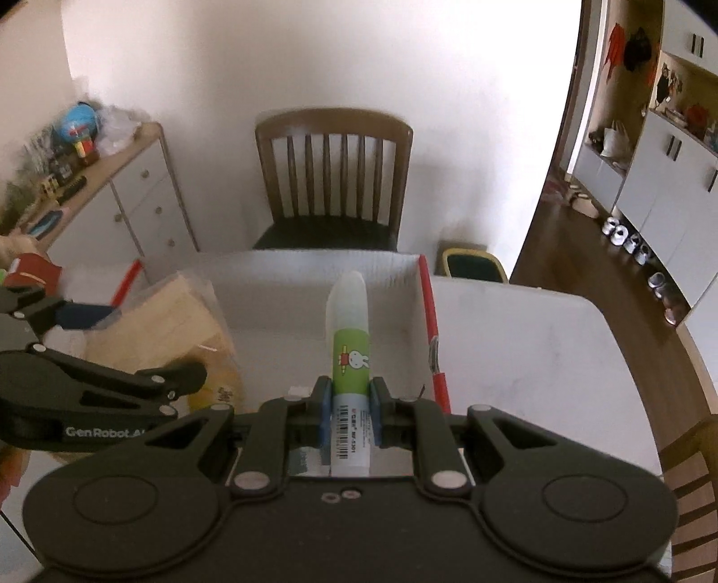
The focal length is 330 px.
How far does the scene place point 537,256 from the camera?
166.1 centimetres

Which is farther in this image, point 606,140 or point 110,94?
point 606,140

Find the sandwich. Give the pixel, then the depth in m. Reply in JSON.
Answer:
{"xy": [170, 322], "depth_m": 0.178}

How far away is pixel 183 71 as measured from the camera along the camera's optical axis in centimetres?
71.6

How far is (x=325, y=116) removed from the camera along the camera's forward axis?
0.84 m

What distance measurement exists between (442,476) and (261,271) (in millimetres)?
264

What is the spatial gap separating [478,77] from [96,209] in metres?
1.07

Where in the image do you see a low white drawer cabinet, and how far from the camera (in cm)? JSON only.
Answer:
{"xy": [135, 202], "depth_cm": 78.1}

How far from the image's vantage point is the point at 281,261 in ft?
0.94

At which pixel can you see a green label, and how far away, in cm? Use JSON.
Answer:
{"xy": [351, 354], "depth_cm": 14.5}

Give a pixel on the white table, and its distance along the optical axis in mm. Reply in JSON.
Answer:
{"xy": [529, 350], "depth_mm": 336}

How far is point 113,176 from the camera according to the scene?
66.3cm

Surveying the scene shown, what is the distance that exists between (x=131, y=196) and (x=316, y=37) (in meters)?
0.67

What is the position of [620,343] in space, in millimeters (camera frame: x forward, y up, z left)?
(1251, -189, -1325)

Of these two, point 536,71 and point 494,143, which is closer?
point 536,71

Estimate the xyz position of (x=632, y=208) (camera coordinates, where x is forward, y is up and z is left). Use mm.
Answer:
(1572, 646, -1870)

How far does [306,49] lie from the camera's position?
0.70 metres

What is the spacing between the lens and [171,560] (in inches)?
1.26

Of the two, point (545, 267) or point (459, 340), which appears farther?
point (545, 267)

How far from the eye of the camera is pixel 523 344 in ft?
1.12

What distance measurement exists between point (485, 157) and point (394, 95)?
1.155 feet
